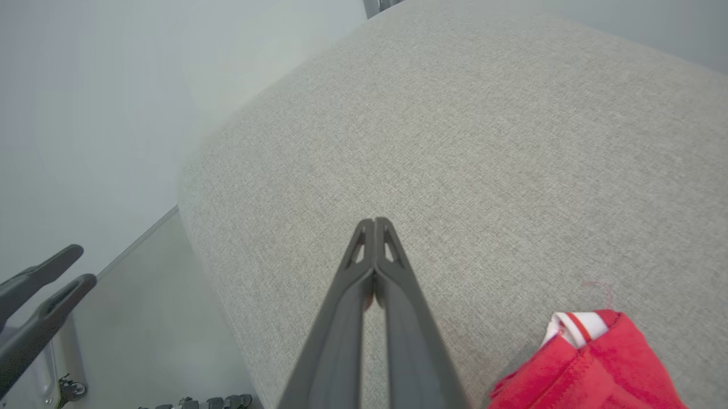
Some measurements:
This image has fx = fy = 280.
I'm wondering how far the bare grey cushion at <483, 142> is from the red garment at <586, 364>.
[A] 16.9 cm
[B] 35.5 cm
A
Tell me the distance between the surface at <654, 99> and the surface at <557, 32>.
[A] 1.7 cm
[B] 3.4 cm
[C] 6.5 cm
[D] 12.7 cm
D
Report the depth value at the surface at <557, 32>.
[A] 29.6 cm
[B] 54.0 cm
A
